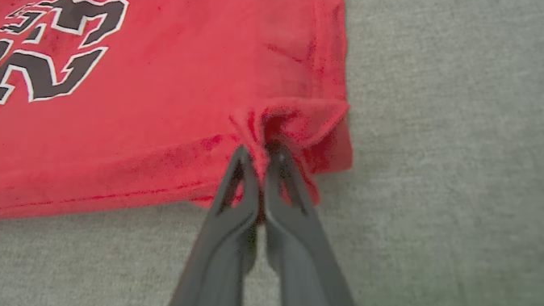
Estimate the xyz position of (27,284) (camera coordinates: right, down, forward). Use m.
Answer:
(-0.101, 0.054, 0.161)

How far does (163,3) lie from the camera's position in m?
0.227

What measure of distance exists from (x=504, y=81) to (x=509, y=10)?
42 mm

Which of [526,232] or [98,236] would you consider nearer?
[526,232]

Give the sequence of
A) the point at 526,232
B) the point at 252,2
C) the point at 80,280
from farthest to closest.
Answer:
the point at 252,2, the point at 80,280, the point at 526,232

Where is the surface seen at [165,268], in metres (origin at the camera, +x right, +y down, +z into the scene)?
(-0.040, 0.043, 0.149)

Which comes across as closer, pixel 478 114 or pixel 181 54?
pixel 478 114

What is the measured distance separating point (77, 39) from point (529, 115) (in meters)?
0.244

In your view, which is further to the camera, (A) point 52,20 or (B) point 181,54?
(A) point 52,20

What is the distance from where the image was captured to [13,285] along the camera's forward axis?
6.38 inches

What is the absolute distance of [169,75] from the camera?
0.188 meters

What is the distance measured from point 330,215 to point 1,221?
0.153 m

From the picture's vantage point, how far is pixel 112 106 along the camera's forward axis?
0.188 meters

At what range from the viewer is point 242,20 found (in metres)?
0.183

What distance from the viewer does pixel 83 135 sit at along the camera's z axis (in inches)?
7.12

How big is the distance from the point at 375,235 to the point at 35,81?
0.677 ft

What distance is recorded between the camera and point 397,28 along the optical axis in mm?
183

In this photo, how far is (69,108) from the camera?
0.650 feet

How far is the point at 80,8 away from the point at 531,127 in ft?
0.873

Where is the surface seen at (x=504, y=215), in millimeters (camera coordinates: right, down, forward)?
(75, 20, 131)

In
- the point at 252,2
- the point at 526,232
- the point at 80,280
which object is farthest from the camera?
the point at 252,2

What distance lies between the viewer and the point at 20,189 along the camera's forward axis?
16.5cm

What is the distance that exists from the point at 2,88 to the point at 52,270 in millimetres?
130
